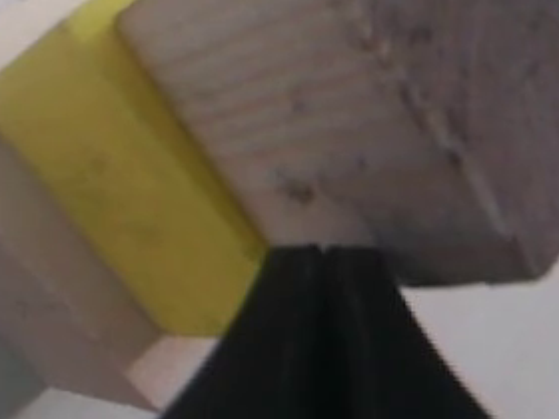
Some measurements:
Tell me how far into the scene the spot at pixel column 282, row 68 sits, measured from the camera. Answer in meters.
0.11 meters
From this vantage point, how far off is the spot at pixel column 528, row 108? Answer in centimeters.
11 centimeters
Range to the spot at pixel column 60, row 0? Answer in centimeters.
20 centimeters
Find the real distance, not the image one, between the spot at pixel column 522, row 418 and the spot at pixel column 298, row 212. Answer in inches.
9 inches
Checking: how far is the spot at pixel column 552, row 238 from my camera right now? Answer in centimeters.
11 centimeters
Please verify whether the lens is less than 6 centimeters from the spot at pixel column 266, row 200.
no
